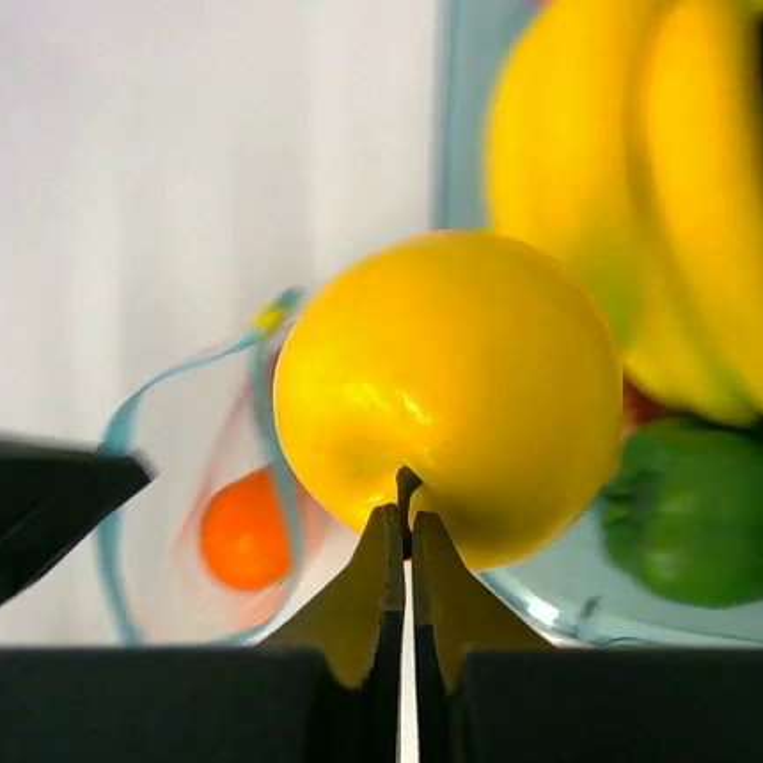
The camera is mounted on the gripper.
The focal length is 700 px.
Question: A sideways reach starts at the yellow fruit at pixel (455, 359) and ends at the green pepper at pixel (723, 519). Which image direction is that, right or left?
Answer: Right.

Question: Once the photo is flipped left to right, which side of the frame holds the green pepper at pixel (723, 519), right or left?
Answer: Left.

